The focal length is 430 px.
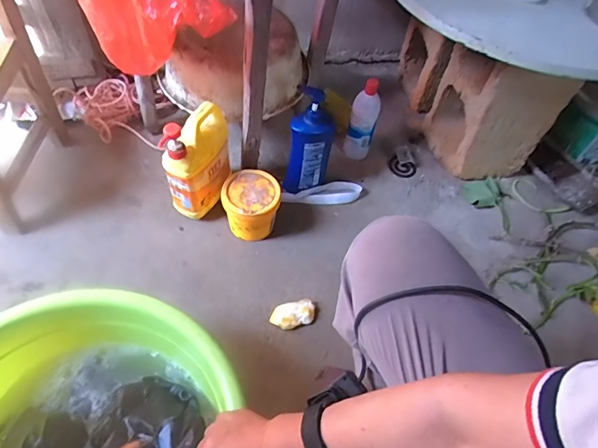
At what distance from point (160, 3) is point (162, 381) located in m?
0.550

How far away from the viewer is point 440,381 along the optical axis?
344mm

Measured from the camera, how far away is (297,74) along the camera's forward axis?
90.5 centimetres

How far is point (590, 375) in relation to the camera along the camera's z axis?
258 mm

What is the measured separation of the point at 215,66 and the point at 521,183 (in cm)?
73.7

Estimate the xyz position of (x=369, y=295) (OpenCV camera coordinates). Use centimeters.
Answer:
(6.7, 6.9, 41.6)

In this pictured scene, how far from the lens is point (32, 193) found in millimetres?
884

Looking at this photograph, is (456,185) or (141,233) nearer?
(141,233)

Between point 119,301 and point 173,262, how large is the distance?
0.260m

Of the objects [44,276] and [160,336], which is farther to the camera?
[44,276]

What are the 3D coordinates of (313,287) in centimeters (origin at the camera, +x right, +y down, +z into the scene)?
(2.7, 12.4, 84.2)

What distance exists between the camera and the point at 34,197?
88.0 centimetres

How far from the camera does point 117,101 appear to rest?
39.74 inches

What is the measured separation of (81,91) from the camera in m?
1.033

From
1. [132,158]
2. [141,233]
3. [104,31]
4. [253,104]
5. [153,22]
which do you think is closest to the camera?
[153,22]

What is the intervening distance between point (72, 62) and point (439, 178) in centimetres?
87.8

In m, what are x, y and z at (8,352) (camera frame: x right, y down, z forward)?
(-0.393, 0.173, 0.587)

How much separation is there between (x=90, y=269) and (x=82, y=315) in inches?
9.82

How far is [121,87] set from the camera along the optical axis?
1.029 m

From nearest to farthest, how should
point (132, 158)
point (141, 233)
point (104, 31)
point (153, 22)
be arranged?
point (153, 22) → point (104, 31) → point (141, 233) → point (132, 158)

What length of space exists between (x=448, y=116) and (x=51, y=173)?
87.4cm

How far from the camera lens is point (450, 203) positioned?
966 mm
